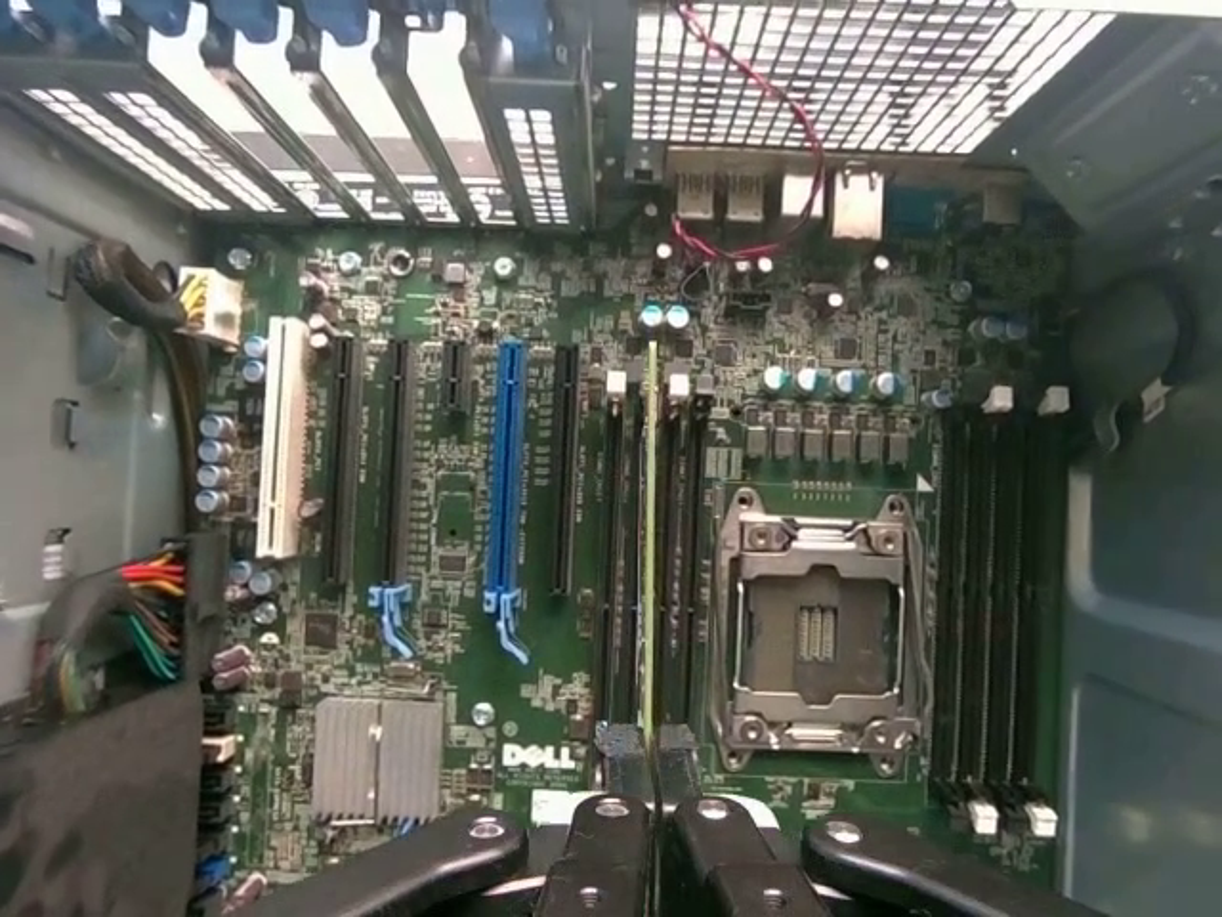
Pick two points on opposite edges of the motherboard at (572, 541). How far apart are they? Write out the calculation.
Physical span ~ 30.4 cm
Endpoints: (233, 541), (1056, 541)
Apparent span = 1056 - 233 = 823 px
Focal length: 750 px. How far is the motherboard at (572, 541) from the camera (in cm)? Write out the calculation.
Depth = focal length * physical span / apparent span = 750 * 30.4 / 823 = 27.7 cm
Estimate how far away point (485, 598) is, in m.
0.27
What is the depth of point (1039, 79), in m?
0.20
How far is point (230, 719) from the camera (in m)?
0.27
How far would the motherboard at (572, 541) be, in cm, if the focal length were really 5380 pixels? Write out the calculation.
Depth = focal length * physical span / apparent span = 5380 * 30.4 / 823 = 198.7 cm
